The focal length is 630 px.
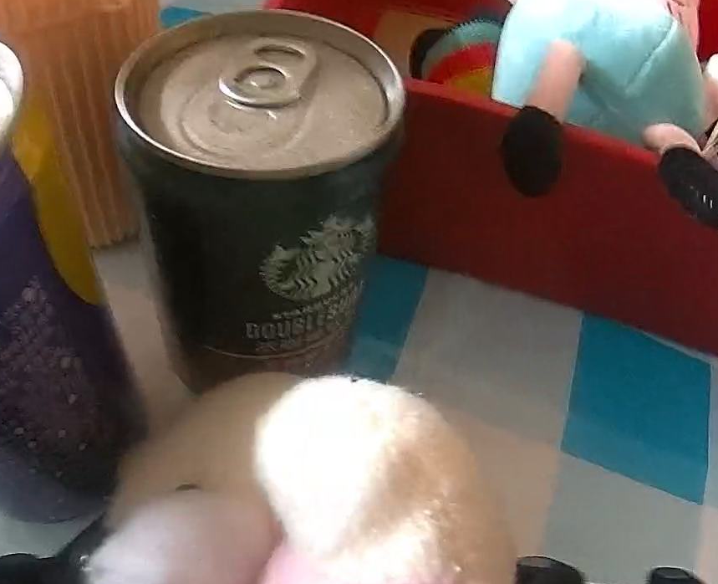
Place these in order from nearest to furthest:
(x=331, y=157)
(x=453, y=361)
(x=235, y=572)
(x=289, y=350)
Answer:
(x=235, y=572), (x=331, y=157), (x=289, y=350), (x=453, y=361)

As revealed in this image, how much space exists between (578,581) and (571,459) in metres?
0.086

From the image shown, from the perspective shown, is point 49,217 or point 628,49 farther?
point 628,49

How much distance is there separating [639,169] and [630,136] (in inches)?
0.62

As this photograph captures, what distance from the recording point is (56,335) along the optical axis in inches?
3.63

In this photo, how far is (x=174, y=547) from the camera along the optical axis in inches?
2.74

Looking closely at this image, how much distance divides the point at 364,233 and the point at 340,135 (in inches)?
0.83

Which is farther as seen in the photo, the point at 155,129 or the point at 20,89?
the point at 155,129

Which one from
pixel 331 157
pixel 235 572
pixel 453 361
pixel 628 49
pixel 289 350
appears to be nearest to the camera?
pixel 235 572

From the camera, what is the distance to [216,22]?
0.120 metres

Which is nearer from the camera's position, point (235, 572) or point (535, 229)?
point (235, 572)

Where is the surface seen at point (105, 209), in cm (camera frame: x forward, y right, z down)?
(17.5, -7.4, -2.6)

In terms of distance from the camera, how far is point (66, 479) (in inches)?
4.75

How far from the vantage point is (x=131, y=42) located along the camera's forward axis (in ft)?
0.431

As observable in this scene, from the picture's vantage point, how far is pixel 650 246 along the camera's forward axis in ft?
0.560

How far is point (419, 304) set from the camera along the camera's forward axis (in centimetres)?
19.7

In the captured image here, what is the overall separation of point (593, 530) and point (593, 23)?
14.3 centimetres

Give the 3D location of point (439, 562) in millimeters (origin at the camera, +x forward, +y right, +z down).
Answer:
(63, 9, 29)

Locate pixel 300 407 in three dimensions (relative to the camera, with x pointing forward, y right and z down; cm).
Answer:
(6.5, -0.6, 1.2)

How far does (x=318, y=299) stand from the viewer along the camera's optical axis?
126 mm

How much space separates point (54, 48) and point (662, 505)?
0.667 feet

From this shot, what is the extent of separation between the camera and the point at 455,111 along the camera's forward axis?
6.00 inches

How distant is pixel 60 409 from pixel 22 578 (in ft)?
0.109
